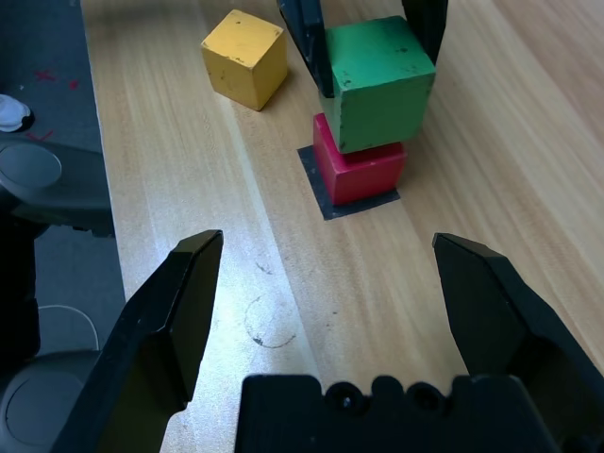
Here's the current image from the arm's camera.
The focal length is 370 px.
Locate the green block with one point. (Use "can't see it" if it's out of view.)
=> (377, 84)
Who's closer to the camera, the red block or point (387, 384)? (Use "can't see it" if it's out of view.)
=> point (387, 384)
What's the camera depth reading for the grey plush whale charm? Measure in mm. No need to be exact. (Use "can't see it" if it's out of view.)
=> can't see it
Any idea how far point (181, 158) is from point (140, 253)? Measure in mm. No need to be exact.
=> about 69 mm
